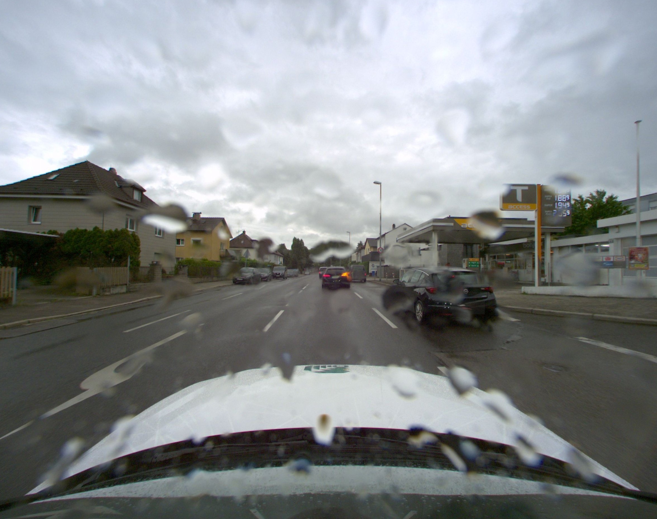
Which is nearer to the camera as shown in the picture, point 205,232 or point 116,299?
point 116,299

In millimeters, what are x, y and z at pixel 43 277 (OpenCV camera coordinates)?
(-15047, 933, 13957)

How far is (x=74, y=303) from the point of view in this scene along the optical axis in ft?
32.7

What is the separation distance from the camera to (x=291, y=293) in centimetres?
1490

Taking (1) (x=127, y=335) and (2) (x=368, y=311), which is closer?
(1) (x=127, y=335)

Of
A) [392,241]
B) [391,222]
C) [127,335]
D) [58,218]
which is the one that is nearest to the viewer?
[127,335]

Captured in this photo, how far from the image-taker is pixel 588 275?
19.3 metres

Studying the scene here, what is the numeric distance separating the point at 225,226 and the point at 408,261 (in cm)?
3030

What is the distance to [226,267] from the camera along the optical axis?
29.2 metres

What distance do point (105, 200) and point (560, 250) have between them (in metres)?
35.2

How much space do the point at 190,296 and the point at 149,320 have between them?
6403mm

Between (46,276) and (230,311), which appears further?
(46,276)

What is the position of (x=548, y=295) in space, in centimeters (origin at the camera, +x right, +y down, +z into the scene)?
(928, 150, 1169)

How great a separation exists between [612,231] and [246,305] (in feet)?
76.1

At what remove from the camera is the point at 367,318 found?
7602 millimetres

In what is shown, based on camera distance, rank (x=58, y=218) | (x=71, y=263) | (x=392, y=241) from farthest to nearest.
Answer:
(x=392, y=241) > (x=58, y=218) > (x=71, y=263)

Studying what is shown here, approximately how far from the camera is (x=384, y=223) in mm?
28025

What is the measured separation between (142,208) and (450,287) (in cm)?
2537

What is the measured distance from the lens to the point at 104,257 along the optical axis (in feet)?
46.3

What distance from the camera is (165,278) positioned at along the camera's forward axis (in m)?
19.2

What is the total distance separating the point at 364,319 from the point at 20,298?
37.3 feet

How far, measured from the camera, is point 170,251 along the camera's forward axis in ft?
91.4

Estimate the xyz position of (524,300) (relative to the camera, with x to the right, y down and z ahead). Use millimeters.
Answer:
(6940, 1445, 9793)
